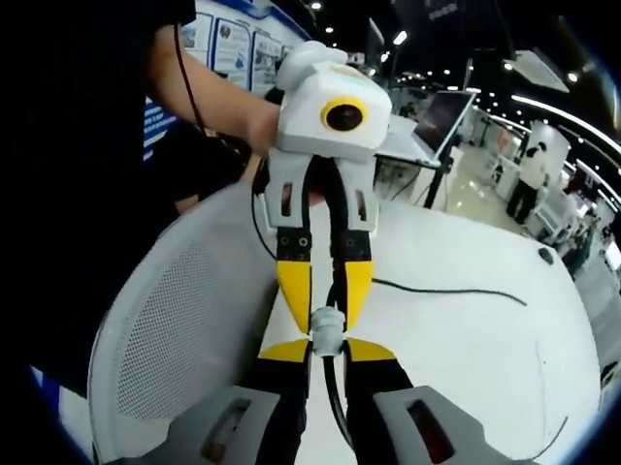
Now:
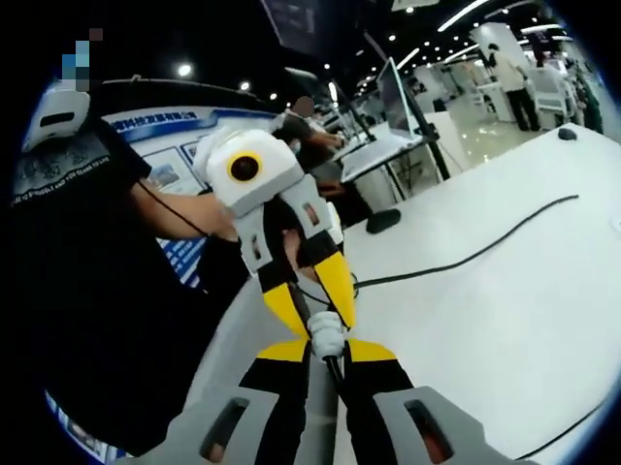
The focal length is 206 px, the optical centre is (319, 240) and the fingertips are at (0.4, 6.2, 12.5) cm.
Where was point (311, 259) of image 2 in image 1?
[344, 252]
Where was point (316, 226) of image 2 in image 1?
[362, 222]
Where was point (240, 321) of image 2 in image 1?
[183, 245]
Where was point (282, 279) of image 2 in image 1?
[303, 253]
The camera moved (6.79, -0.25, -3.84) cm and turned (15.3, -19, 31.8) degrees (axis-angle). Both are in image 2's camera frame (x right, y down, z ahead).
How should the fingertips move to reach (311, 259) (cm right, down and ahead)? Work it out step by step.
In image 1: (344, 252)
Lens distortion: small
With the camera's turn undone = (344, 252) rotated by (-15.3, 19, -31.8) degrees = (438, 273)
Parallax in x = 438 - 311 = 127 px
Pixels from centre = 438 - 319 = 119 px
Depth = (focal length × move right - pixels from centre × move ahead) / parallax = (206 × 6.79 - 119 × (-3.84)) / 127 = (1398.74 - (-456.96)) / 127 = 1855.7 / 127 = 14.6 cm
Right of the camera = (x - centre x) × depth / focal length = (311 - 319) × 14.6 / 206 = -0.6 cm
Down from the camera = (y - centre y) × depth / focal length = (259 - 240) × 14.6 / 206 = 1.3 cm
From the fingertips = (right, down, depth) - fingertips = (-0.6, 1.3, 14.6) - (0.4, 6.2, 12.5) = (-1.0, -4.9, 2.1) cm
Between the fingers? no
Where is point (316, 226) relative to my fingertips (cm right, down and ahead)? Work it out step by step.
In image 1: (362, 222)
Lens distortion: small
With the camera's turn undone = (362, 222) rotated by (-15.3, 19, -31.8) degrees = (435, 233)
Parallax in x = 435 - 316 = 119 px
Pixels from centre = 435 - 319 = 116 px
Depth = (focal length × move right - pixels from centre × move ahead) / parallax = (206 × 6.79 - 116 × (-3.84)) / 119 = (1398.74 - (-445.44)) / 119 = 1844.18 / 119 = 15.5 cm
Right of the camera = (x - centre x) × depth / focal length = (316 - 319) × 15.5 / 206 = -0.2 cm
Down from the camera = (y - centre y) × depth / focal length = (226 - 240) × 15.5 / 206 = -1.1 cm
From the fingertips = (right, down, depth) - fingertips = (-0.2, -1.1, 15.5) - (0.4, 6.2, 12.5) = (-0.6, -7.3, 3.0) cm
Between the fingers? no
